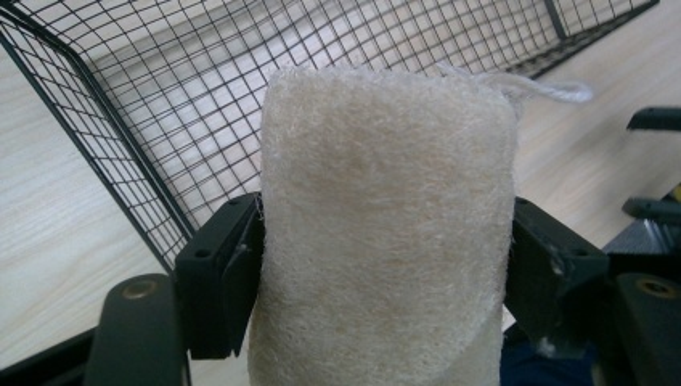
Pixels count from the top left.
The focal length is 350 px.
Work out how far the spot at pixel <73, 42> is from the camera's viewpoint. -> 21.0 centimeters
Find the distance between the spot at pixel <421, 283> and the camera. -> 7.3 centimeters
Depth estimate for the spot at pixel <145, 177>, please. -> 22.5 centimeters
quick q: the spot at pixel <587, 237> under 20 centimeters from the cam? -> Nope
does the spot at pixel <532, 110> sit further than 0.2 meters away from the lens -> Yep
